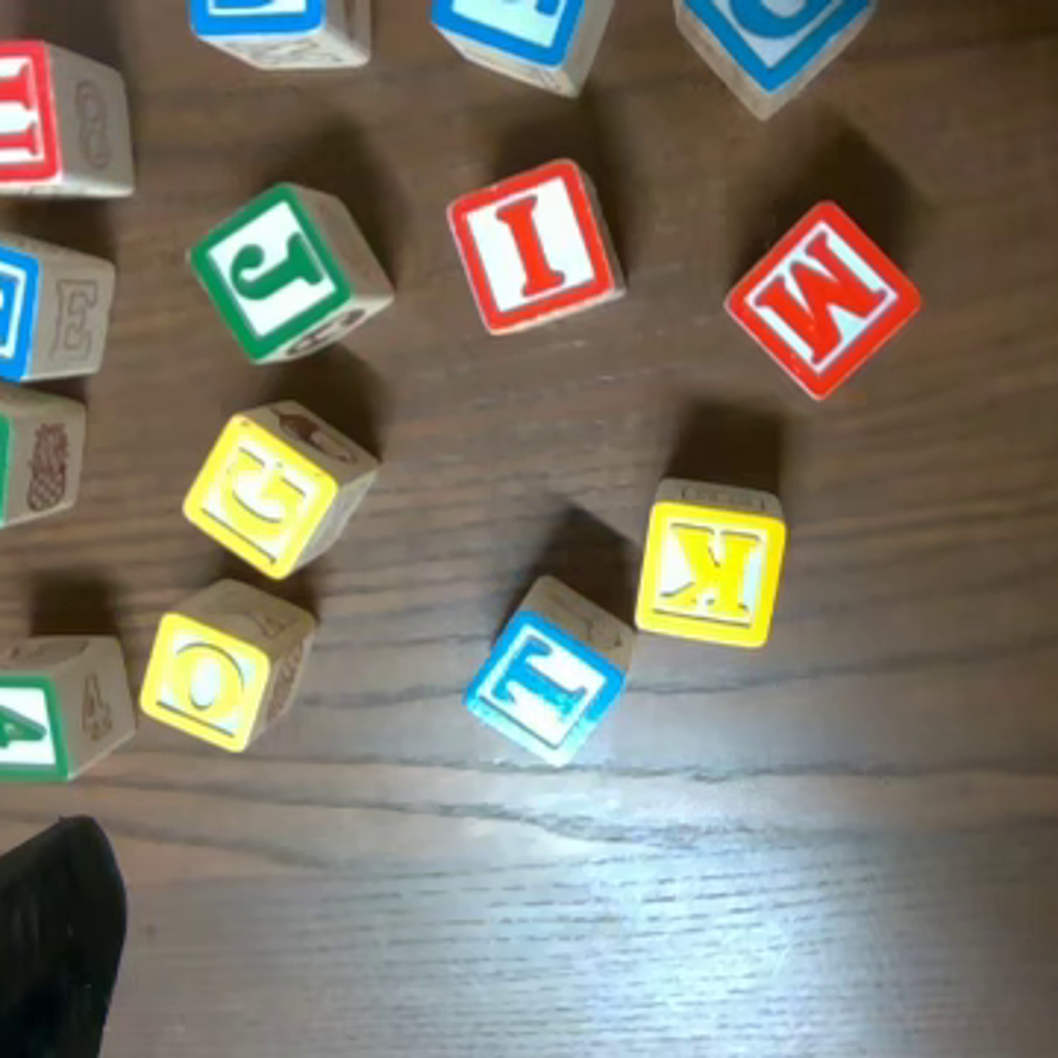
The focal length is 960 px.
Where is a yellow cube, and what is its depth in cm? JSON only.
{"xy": [718, 530], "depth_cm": 21.1}
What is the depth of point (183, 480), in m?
0.260
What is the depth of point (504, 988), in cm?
28.1
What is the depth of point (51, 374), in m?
0.236
